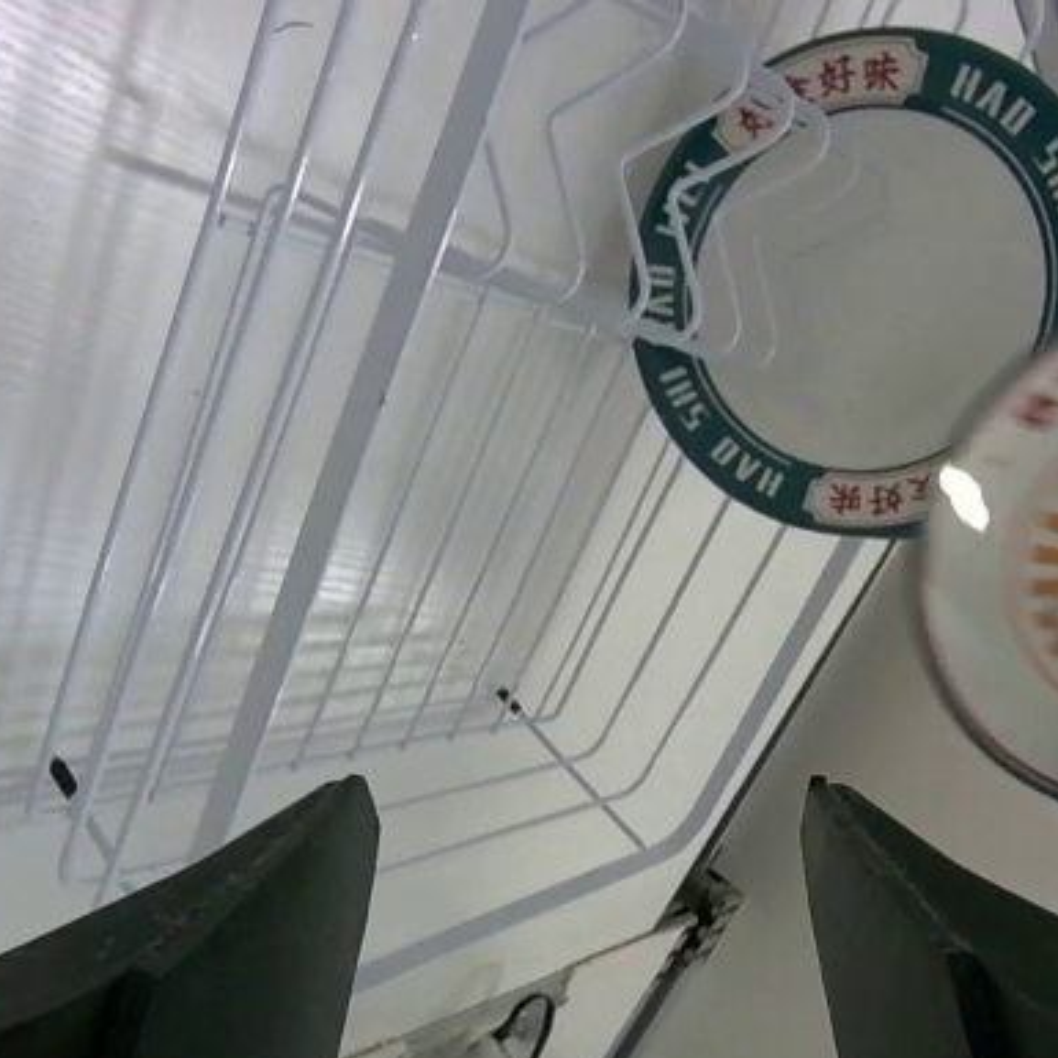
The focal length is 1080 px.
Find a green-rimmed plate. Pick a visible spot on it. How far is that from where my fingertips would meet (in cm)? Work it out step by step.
Where the fingertips would meet: at (582, 795), depth ≈ 14.9 cm
Green-rimmed plate: at (856, 276), depth ≈ 41.3 cm
Ahead = object depth - fingertip depth = 41.3 - 14.9 = 26.4 cm
Right of the fingertips ≈ 9.3 cm
Down from the fingertips ≈ -16.6 cm
Distance = √(ahead² + right² + down²) = √(26.4² + 9.3² + (-16.6)²) = 32.5 cm
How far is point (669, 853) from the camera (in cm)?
53.0
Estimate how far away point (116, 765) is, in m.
0.38
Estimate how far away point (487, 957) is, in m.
0.73
